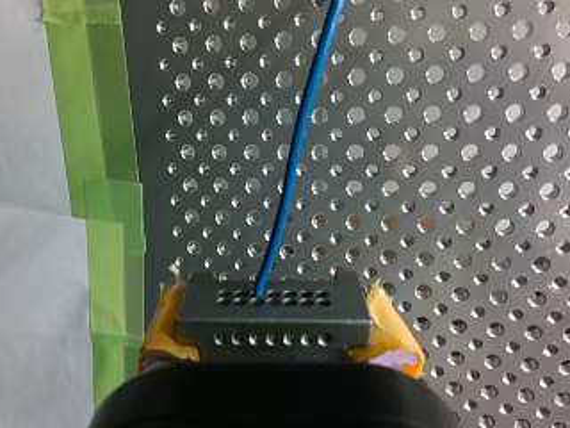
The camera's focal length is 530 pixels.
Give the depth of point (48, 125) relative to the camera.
336 mm
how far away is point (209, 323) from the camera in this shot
106 mm
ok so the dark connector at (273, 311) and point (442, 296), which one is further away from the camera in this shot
point (442, 296)
